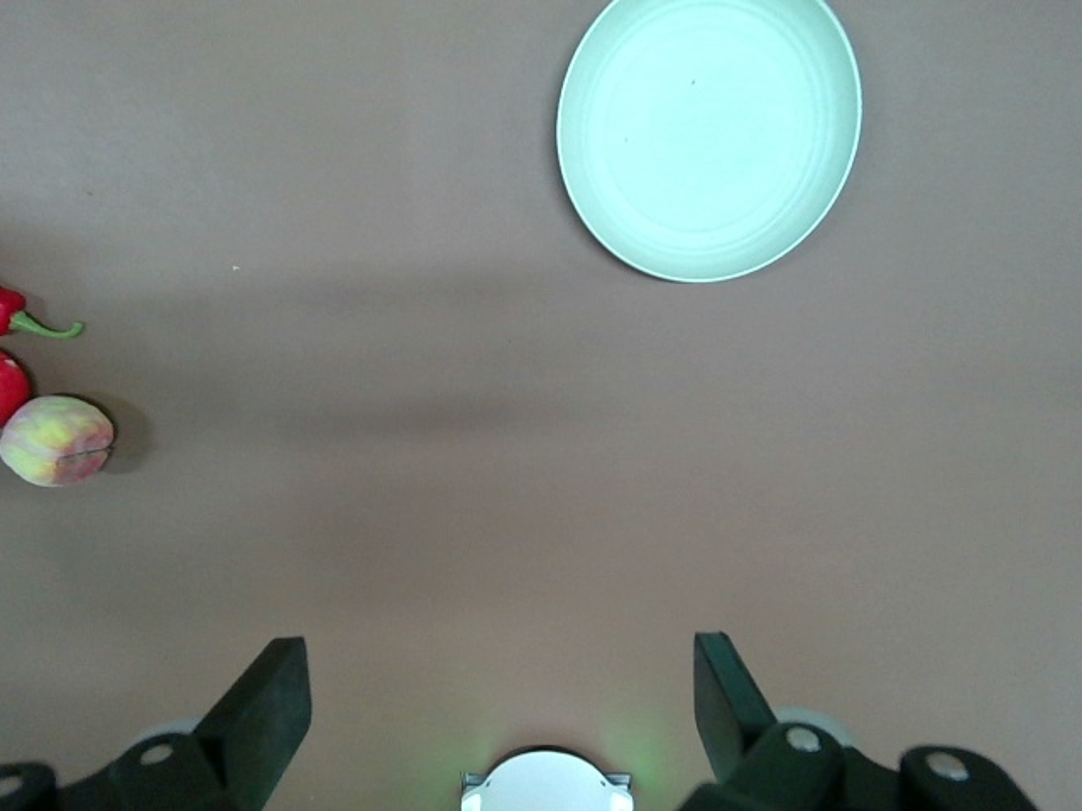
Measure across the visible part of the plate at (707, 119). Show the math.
Real span ≈ 22.5 cm
Opposite edges: (557, 141), (857, 141)
Apparent span = 857 - 557 = 300 px
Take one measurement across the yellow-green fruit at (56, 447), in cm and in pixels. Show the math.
Real span ≈ 7.6 cm
Opposite edges: (56, 396), (56, 485)
Apparent span = 485 - 396 = 89 px
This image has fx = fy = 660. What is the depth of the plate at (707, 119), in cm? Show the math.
Depth = focal length × real span / apparent span = 660 × 22.5 / 300 = 49.5 cm
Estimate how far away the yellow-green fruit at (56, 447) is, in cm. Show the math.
Depth = focal length × real span / apparent span = 660 × 7.6 / 89 = 56.4 cm
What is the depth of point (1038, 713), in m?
0.670
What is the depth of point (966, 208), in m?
0.518
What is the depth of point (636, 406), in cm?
57.7
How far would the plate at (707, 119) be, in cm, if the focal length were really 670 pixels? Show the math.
Depth = focal length × real span / apparent span = 670 × 22.5 / 300 = 50.2 cm
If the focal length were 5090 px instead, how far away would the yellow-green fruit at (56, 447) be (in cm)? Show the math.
Depth = focal length × real span / apparent span = 5090 × 7.6 / 89 = 434.7 cm
